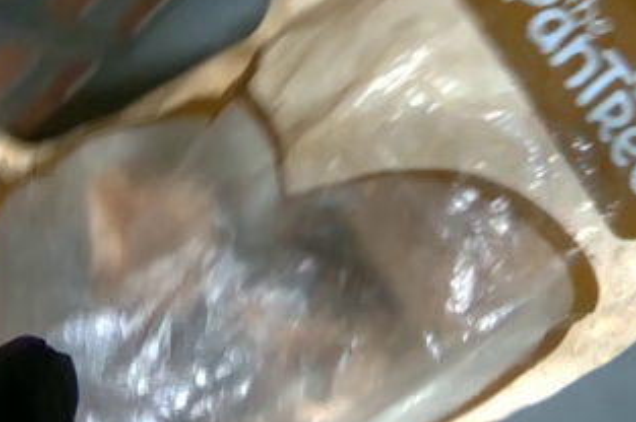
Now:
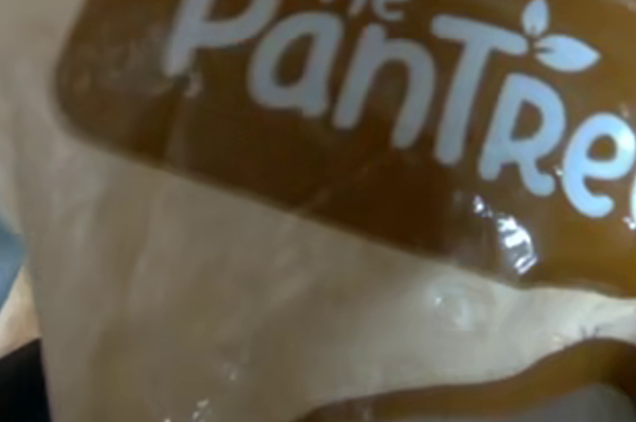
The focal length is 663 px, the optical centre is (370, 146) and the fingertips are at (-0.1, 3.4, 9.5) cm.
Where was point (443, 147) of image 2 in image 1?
[580, 98]
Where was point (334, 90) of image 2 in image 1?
[556, 49]
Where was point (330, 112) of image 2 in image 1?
[549, 55]
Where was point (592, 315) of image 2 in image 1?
[584, 214]
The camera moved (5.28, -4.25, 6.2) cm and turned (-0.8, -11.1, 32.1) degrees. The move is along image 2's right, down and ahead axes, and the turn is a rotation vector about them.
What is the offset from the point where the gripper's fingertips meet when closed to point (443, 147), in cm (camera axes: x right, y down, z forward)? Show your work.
Same point in image 1: (580, 98)
Lens distortion: small
Corrected for the turn = (580, 98) rotated by (0.8, 11.1, -32.1) degrees = (659, -65)
Disparity in x = 659 - 443 = 216 px
Pixels from centre = 659 - 370 = 289 px
Depth = (focal length * move right - pixels from centre * move ahead) / disparity = (663 * 5.28 - 289 * 6.2) / 216 = (3500.64 - 1791.8) / 216 = 1708.84 / 216 = 7.9 cm
Right of the camera = (x - centre x) * depth / focal length = (443 - 370) * 7.9 / 663 = 0.9 cm
Down from the camera = (y - centre y) * depth / focal length = (147 - 146) * 7.9 / 663 = 0.0 cm
From the fingertips = (right, down, depth) - fingertips = (0.9, 0.0, 7.9) - (-0.1, 3.4, 9.5) = (1.0, -3.4, -1.6) cm
Between the fingers? no
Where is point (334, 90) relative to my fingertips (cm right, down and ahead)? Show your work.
Same point in image 1: (556, 49)
Lens distortion: small
Corrected for the turn = (556, 49) rotated by (0.8, 11.1, -32.1) degrees = (607, -93)
Disparity in x = 607 - 334 = 273 px
Pixels from centre = 607 - 370 = 237 px
Depth = (focal length * move right - pixels from centre * move ahead) / disparity = (663 * 5.28 - 237 * 6.2) / 273 = (3500.64 - 1469.4) / 273 = 2031.24 / 273 = 7.4 cm
Right of the camera = (x - centre x) * depth / focal length = (334 - 370) * 7.4 / 663 = -0.4 cm
Down from the camera = (y - centre y) * depth / focal length = (90 - 146) * 7.4 / 663 = -0.6 cm
From the fingertips = (right, down, depth) - fingertips = (-0.4, -0.6, 7.4) - (-0.1, 3.4, 9.5) = (-0.3, -4.0, -2.1) cm
Between the fingers? no
